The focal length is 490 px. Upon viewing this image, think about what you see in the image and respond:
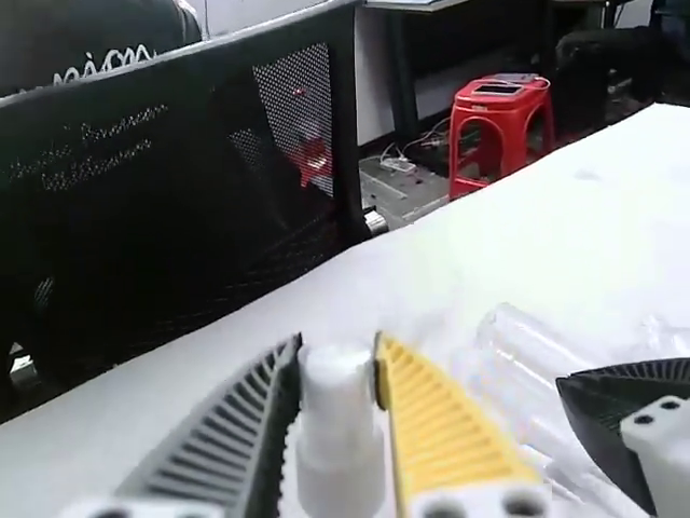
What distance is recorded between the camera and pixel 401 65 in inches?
71.68

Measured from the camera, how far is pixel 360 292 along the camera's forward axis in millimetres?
348

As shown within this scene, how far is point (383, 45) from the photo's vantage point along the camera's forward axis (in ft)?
5.898

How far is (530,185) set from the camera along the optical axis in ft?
1.387

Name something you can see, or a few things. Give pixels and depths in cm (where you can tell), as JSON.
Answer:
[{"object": "red stool", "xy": [501, 113], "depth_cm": 133.5}, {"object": "clear bottle", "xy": [520, 344]}, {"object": "black mesh chair", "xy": [194, 183]}]

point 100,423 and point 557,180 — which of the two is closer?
point 100,423

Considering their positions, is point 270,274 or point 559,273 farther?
point 270,274

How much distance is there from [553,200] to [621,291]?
106 mm

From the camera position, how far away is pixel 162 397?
12.21 inches

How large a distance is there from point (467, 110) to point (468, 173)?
0.216 metres

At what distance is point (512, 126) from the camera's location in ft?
4.435

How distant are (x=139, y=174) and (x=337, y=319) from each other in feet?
0.696

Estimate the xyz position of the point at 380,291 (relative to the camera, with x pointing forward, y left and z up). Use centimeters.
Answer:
(34.5, -3.0, -2.7)

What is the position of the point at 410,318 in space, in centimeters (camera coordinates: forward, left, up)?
(32.4, -4.8, -4.3)

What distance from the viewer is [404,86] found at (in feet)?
6.117

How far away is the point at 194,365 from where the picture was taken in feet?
1.069

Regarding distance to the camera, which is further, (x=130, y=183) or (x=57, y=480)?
(x=130, y=183)

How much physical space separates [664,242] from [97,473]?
0.400m
